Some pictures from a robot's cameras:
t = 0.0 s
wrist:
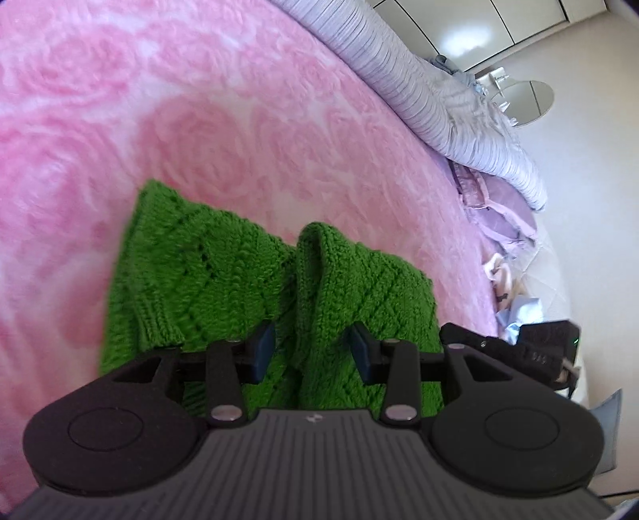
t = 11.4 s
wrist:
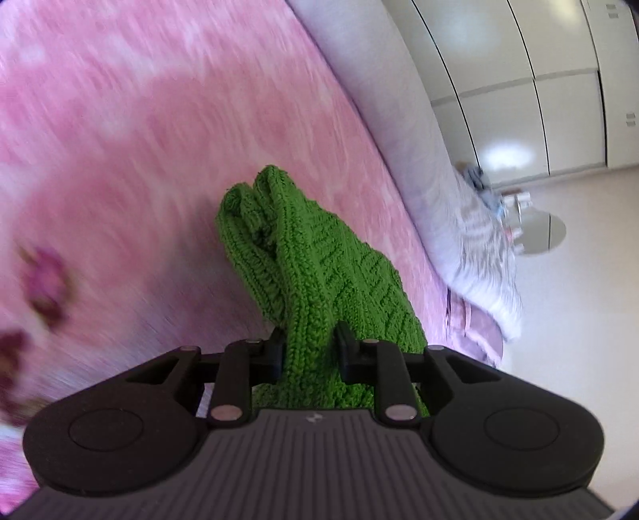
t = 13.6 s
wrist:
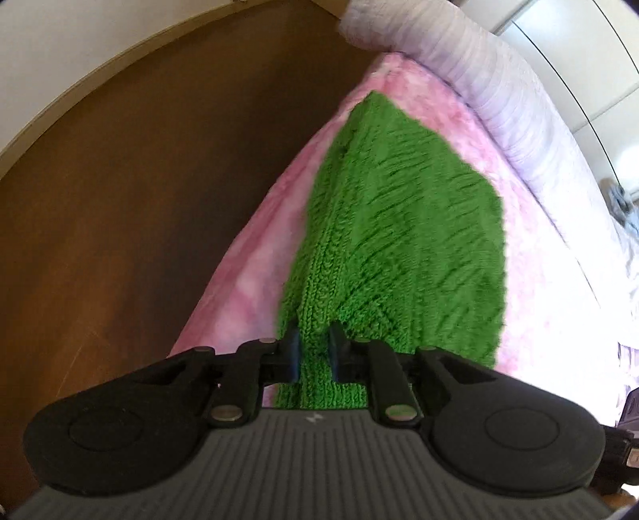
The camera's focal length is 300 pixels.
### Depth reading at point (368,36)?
0.444 m

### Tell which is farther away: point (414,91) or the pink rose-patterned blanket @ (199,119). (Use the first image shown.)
point (414,91)

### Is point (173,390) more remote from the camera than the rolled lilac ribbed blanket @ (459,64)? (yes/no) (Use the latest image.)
no

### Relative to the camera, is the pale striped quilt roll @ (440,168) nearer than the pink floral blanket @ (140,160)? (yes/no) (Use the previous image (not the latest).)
no

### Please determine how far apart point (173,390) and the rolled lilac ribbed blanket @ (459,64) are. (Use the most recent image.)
0.604 m

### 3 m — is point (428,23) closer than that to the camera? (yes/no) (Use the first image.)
yes

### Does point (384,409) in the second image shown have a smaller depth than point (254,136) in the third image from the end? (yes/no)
yes

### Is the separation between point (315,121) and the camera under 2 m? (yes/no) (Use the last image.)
yes

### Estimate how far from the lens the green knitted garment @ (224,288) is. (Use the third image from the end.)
0.141 m

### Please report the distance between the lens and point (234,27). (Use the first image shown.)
0.308 m

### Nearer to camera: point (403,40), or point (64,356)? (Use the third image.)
point (403,40)

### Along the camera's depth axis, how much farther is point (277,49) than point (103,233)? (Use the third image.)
0.498 m

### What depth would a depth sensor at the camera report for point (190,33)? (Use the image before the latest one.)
0.245 m

